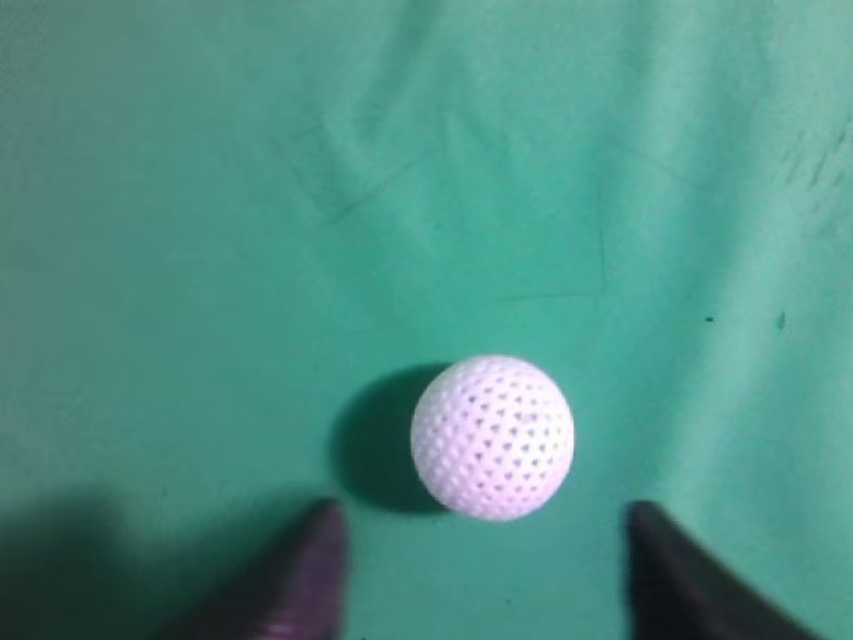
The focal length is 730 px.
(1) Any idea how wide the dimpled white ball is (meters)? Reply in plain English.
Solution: About 0.037 m, judging by the image.
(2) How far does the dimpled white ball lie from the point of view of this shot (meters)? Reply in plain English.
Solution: 0.159 m from the camera.
